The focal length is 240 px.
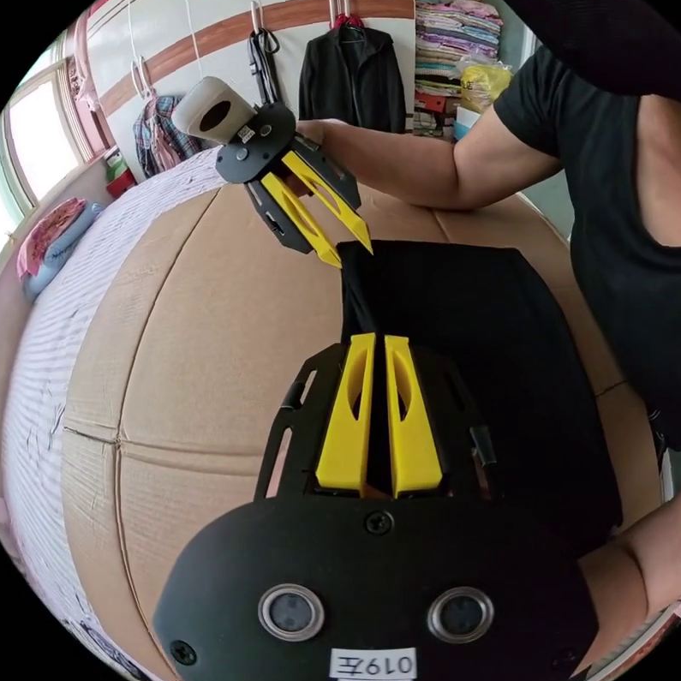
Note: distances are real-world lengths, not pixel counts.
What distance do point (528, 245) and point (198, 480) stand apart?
0.681 metres

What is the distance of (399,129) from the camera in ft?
5.120

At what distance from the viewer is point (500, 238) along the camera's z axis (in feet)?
1.233

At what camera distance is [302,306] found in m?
0.357

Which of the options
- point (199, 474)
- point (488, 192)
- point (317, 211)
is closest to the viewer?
point (199, 474)

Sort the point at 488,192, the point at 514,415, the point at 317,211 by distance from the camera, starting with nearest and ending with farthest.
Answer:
the point at 514,415 → the point at 488,192 → the point at 317,211

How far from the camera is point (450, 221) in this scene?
1.358 feet

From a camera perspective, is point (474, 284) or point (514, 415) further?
point (474, 284)

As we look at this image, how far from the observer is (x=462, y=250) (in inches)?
13.01

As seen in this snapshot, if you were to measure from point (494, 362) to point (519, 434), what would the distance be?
0.088m

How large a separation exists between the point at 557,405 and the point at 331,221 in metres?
0.484

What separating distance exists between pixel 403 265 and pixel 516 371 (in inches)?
8.33

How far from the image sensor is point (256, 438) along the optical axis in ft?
0.901

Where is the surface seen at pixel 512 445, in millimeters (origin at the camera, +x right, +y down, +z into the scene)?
(183, 115, 204)

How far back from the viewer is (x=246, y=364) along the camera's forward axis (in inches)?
12.86

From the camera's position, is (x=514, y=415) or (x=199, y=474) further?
(x=199, y=474)

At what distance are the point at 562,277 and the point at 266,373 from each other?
530 millimetres

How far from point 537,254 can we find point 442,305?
0.921 ft

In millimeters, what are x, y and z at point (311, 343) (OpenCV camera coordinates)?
(-39, 4, 323)

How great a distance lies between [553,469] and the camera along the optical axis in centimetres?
18.1

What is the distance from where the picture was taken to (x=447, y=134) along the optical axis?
1.901 meters

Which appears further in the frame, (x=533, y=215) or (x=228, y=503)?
(x=533, y=215)

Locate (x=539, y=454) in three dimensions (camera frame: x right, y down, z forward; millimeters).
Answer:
(219, 131, 194)
